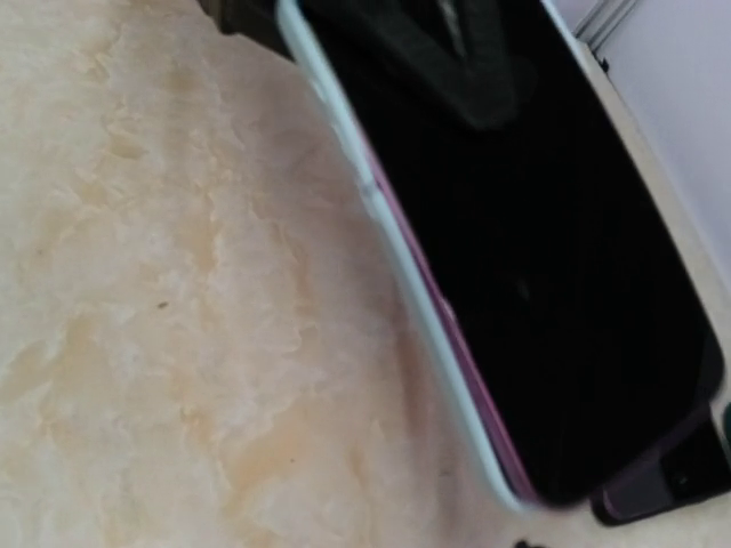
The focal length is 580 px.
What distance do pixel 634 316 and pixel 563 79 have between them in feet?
0.213

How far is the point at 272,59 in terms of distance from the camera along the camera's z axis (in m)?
0.395

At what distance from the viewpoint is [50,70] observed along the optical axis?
0.982ft

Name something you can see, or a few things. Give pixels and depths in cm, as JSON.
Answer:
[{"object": "case", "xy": [388, 246], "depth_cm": 13.0}]

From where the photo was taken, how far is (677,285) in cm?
14.2

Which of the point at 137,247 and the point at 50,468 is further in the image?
the point at 137,247

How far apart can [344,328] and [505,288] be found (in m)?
0.171

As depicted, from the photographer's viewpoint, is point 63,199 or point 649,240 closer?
point 649,240

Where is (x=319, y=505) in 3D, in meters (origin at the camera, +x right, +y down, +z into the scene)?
(-0.017, 0.097, 0.236)

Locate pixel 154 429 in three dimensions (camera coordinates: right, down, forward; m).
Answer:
(-0.082, 0.062, 0.222)

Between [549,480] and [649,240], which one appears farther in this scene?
[649,240]

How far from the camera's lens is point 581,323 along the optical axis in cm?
13.2

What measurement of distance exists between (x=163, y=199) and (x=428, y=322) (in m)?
0.202

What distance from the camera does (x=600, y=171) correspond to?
5.65 inches

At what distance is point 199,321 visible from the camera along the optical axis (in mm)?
259

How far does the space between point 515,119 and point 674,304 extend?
0.063 m

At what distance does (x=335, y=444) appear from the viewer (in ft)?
0.837

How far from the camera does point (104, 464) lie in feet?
0.674
